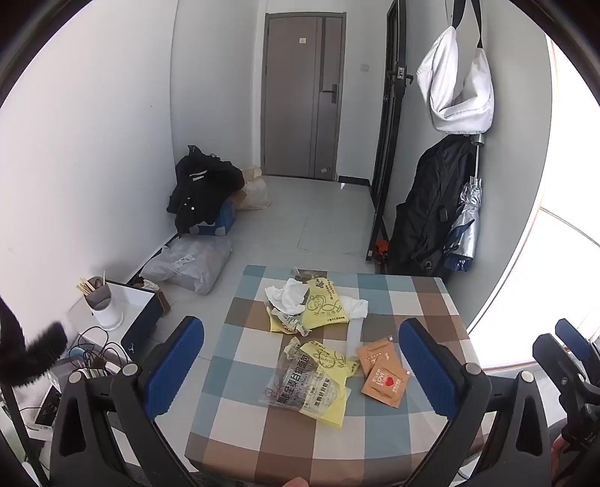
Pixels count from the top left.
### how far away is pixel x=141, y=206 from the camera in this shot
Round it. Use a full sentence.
Seen from the camera, pixel x=141, y=206 lies at a depth of 93 cm.

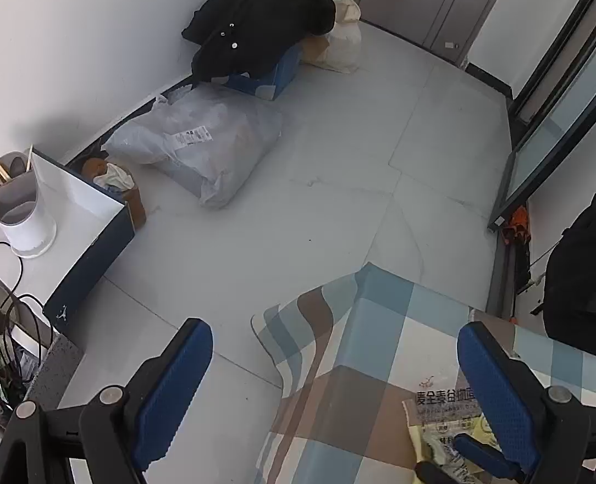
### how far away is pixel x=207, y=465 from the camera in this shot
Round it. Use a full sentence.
Seen from the camera, pixel x=207, y=465 lies at a depth of 52 cm.

